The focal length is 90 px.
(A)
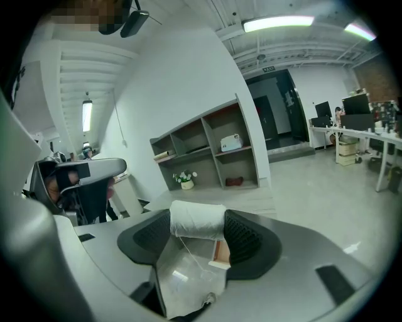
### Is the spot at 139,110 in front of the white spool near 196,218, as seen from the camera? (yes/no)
No.

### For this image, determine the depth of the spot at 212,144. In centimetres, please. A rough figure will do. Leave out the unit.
63

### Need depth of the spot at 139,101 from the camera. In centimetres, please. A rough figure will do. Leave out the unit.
95

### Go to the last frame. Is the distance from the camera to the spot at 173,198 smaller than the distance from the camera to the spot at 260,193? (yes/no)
No.

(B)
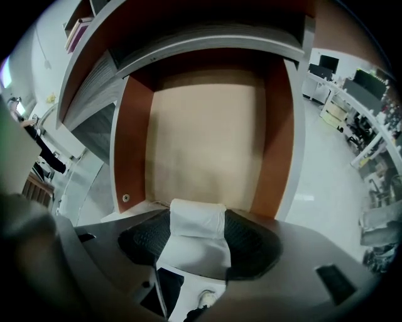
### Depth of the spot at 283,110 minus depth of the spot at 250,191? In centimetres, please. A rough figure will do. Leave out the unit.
-5

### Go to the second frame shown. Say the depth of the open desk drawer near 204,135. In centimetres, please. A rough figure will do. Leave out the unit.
12

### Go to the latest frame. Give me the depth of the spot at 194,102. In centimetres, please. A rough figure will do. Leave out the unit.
12

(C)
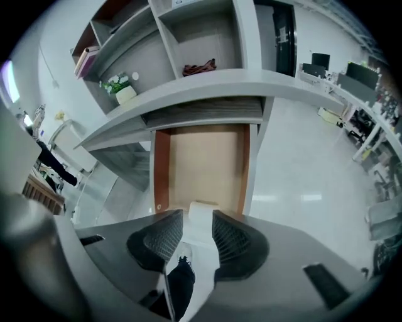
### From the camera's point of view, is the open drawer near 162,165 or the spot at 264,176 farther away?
spot at 264,176

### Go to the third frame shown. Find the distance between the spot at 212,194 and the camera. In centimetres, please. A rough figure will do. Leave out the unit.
20

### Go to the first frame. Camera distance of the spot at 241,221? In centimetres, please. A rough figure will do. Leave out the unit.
6

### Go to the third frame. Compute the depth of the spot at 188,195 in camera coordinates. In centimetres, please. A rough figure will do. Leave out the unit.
22

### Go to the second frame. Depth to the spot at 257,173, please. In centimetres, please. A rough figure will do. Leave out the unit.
11

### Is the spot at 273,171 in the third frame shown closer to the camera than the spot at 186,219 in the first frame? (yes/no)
No.

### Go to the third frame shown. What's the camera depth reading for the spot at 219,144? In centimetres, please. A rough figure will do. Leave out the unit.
19

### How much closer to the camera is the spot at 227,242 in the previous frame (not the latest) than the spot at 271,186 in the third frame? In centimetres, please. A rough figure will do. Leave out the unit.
52

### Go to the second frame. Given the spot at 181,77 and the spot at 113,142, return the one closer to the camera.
spot at 113,142

